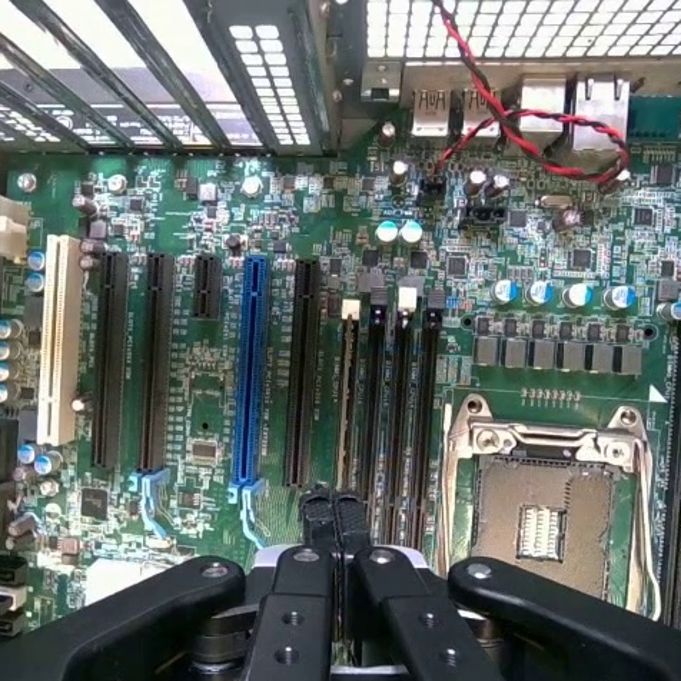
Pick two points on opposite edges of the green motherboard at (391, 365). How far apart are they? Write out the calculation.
Physical size ≈ 23.7 cm
Opposite edges: (79, 378), (673, 355)
Apparent size = √((673 - 79)² + (378 - 355)²) = 594 px
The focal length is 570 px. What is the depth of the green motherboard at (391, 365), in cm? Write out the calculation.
Depth = focal length × physical size / apparent size = 570 × 23.7 / 594 = 22.7 cm
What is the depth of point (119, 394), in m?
0.239
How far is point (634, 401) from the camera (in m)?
0.211
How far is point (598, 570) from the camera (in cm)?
21.2
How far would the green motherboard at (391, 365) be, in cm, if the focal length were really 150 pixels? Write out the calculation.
Depth = focal length × physical size / apparent size = 150 × 23.7 / 594 = 6.0 cm
